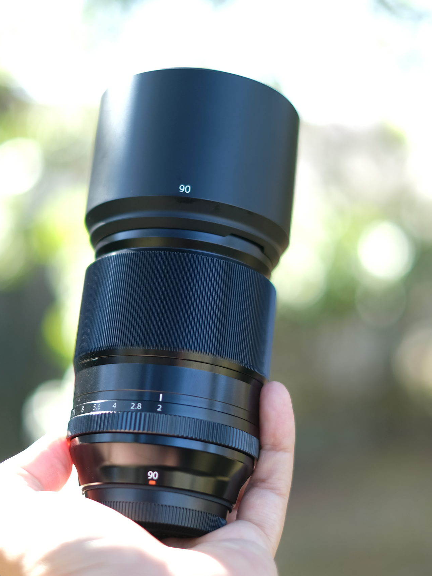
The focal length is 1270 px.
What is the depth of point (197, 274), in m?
0.453
